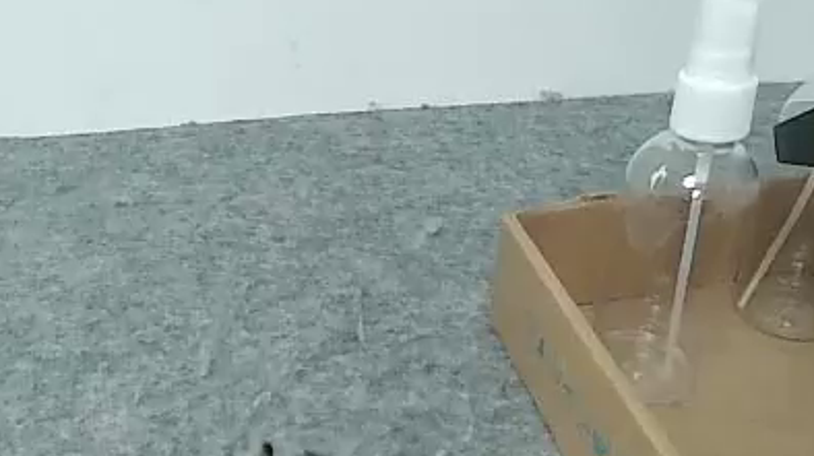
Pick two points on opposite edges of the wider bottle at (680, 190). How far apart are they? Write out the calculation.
Physical span: about 3.6 cm
Opposite edges: (627, 173), (741, 210)
Span in pixels = sqrt((741 - 627)^2 + (210 - 173)^2) = 120 px
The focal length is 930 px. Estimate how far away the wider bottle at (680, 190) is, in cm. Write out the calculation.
Depth = focal length * physical span / span in pixels = 930 * 3.6 / 120 = 27.9 cm
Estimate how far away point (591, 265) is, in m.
0.362
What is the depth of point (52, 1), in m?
0.441
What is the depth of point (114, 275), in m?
0.392
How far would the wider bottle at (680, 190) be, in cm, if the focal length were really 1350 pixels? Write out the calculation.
Depth = focal length * physical span / span in pixels = 1350 * 3.6 / 120 = 40.5 cm
